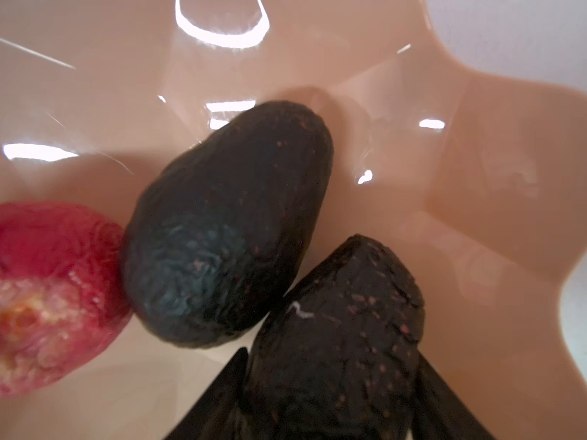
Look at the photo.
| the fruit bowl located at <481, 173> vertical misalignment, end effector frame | 6.2 centimeters up. |
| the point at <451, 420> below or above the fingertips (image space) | Below. |
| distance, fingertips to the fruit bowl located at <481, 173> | 8.7 centimeters. |
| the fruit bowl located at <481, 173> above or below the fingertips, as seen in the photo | Above. |
